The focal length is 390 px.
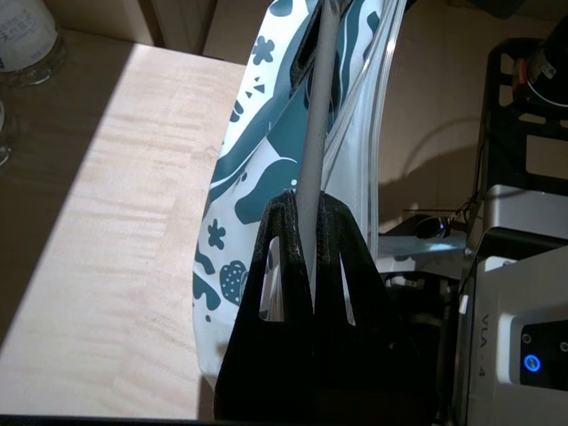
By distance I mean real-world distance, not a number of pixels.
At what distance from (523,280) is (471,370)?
0.393 feet

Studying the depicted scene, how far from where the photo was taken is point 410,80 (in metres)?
1.259

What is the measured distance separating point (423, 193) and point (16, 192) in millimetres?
1056

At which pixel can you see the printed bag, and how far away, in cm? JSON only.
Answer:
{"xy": [242, 177], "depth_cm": 17.0}

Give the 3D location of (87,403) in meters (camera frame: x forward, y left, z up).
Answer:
(0.231, 0.122, -0.119)

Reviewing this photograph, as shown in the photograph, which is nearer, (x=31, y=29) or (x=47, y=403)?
(x=47, y=403)

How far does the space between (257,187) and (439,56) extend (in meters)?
1.352

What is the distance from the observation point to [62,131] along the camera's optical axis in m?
0.293

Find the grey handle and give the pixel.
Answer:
[316,118]

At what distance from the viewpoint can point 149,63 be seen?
31.7 cm

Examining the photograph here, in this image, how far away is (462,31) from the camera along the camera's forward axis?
1.342m

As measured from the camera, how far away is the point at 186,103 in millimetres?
306

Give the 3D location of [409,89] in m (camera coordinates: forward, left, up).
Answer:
(1.247, -0.401, 0.395)

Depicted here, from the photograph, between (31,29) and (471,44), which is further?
(471,44)

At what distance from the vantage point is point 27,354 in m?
0.239

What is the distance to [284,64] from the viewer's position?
0.177 meters

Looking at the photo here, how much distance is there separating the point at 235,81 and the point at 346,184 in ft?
0.690

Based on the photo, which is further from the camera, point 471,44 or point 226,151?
point 471,44

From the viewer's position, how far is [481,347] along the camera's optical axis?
387 millimetres
